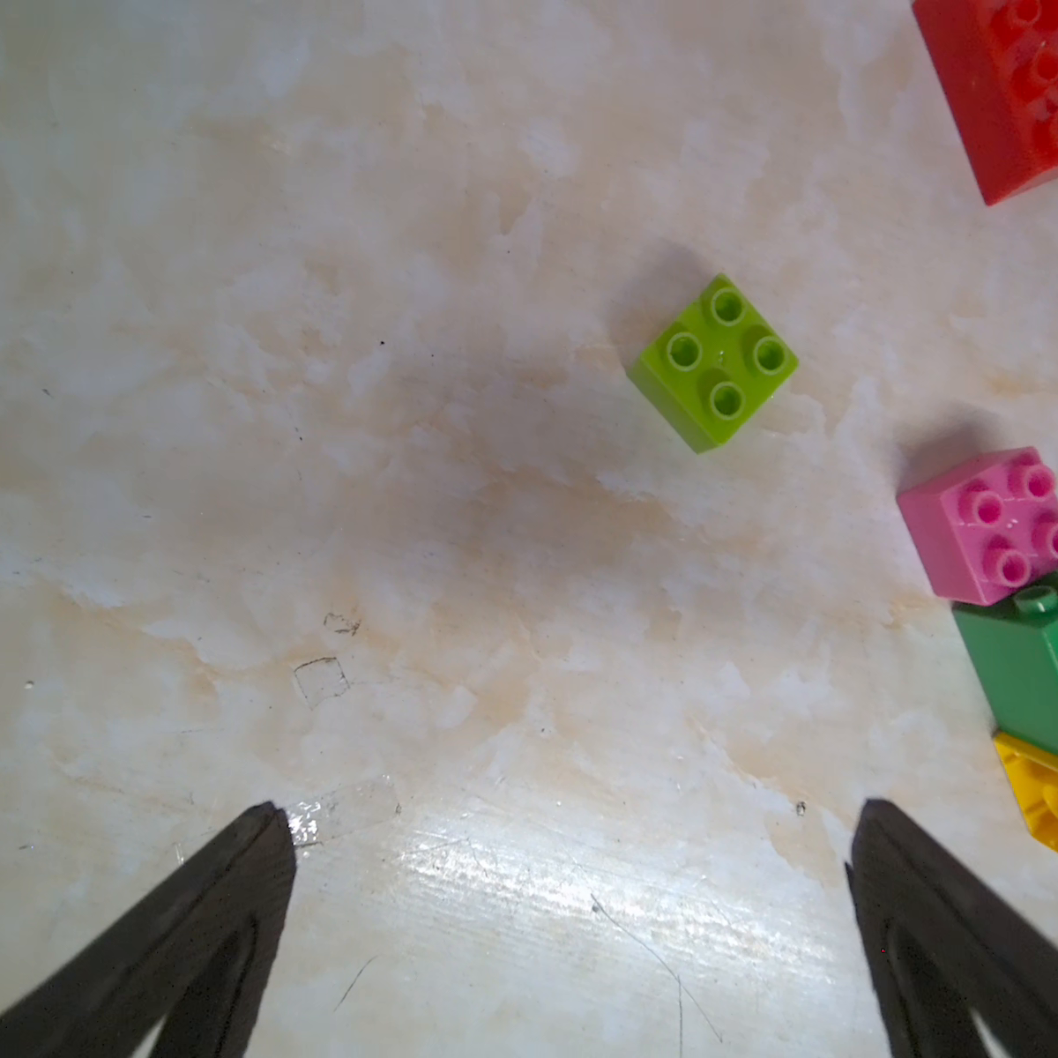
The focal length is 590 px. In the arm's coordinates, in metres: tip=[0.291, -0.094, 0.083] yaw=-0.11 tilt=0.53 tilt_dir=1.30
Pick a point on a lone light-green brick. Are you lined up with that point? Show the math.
Lone light-green brick: at (718, 361)
Going straight down, the gripper lands at: (539, 711)
Offset right in the image ≈ 0.047 m
Offset up in the image ≈ 0.089 m
Image right, in the arm's axes = (cos(yaw), sin(yaw)) = (cos(-0.11), sin(-0.11)) = (0.994, -0.110)
Image up, in the arm's axes = (-sin(yaw), cos(yaw)) = (0.110, 0.994)
Move = offset right × image right + offset up × image up = 0.047 × (0.994, -0.110) + 0.089 × (0.110, 0.994) = (0.057, 0.083) m
Goal = tip + move = (0.291, -0.094) + (0.057, 0.083) = (0.348, -0.011) m
Distance to move = √(0.057² + 0.083²) = 0.101 m
Lined up (within 0.02 m)? 0.101 ≥ 0.02, so no
